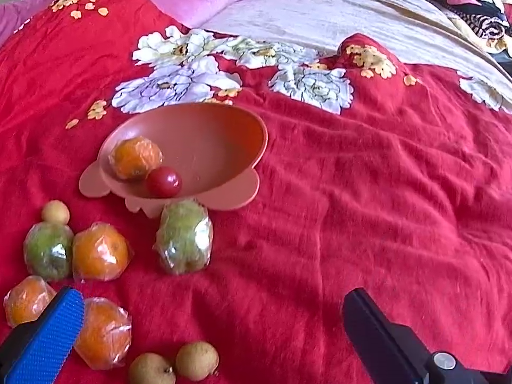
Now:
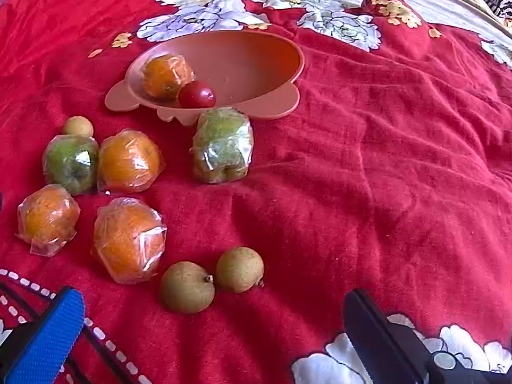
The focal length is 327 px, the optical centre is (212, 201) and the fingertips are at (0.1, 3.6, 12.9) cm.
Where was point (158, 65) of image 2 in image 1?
[126, 150]
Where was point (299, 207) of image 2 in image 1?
[251, 302]
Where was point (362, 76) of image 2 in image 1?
[329, 145]
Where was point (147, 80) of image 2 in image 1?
[117, 165]
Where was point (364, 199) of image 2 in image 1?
[314, 292]
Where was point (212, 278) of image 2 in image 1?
[172, 369]
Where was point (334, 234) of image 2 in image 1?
[282, 330]
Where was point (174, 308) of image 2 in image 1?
out of view
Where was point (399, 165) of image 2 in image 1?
[357, 247]
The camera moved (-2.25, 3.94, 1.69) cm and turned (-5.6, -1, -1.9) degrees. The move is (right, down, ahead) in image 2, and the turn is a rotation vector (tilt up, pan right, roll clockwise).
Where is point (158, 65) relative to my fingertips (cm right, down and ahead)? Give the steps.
In image 1: (126, 150)
Lens distortion: too large to triangulate
Estimated depth ≈ 24.8 cm
Right of the camera ≈ -4.4 cm
Down from the camera ≈ -11.1 cm
Offset = (right, down, depth) - fingertips = (-4.4, -11.1, 24.8) - (0.1, 3.6, 12.9) = (-4.5, -14.7, 11.9) cm
Between the fingers? no
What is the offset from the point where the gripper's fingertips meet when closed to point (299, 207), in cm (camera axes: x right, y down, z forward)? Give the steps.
In image 1: (251, 302)
Lens distortion: too large to triangulate
Estimated depth ≈ 17.5 cm
Right of the camera = (x - centre x) × depth / focal length = (299 - 212) × 17.5 / 327 = 4.7 cm
Down from the camera = (y - centre y) × depth / focal length = (207 - 201) × 17.5 / 327 = 0.3 cm
Offset = (right, down, depth) - fingertips = (4.7, 0.3, 17.5) - (0.1, 3.6, 12.9) = (4.6, -3.3, 4.6) cm
Between the fingers? no
